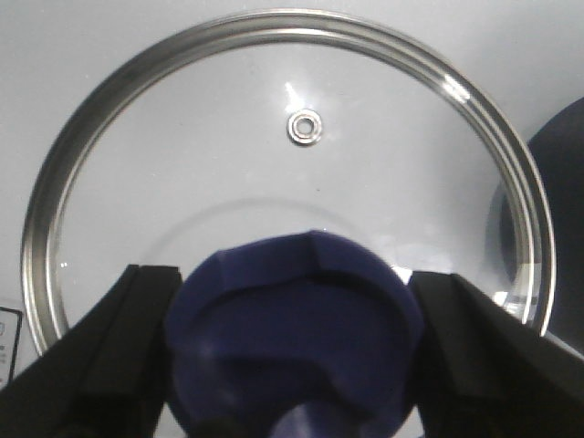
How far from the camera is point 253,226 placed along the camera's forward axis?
25.9 cm

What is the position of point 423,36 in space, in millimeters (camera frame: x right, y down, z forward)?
(73, -91, 251)

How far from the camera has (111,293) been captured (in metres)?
0.096

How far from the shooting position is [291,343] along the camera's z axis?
0.086 m

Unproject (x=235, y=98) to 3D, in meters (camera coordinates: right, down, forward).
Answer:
(-0.032, -0.056, 0.250)

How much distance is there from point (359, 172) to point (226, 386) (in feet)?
0.615

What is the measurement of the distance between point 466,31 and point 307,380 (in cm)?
23.0

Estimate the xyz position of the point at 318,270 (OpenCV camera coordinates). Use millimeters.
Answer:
(5, 14, 85)

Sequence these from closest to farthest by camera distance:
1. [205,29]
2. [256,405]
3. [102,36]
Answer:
1. [256,405]
2. [205,29]
3. [102,36]

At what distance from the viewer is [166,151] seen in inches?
9.92

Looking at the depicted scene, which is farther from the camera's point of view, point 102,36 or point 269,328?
point 102,36

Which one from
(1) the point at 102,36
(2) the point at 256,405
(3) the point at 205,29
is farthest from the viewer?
(1) the point at 102,36

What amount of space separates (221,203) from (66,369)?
18.4 cm

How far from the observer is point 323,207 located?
260 millimetres

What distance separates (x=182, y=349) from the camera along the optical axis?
0.085 meters

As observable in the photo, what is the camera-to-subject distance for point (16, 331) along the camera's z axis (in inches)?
10.27

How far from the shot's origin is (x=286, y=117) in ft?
0.829

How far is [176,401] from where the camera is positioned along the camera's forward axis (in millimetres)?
86

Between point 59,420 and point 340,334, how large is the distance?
48 millimetres

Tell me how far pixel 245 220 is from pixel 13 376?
16.4cm

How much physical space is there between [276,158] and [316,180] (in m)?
0.026

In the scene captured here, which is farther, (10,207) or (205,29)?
(10,207)

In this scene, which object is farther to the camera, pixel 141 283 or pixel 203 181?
pixel 203 181
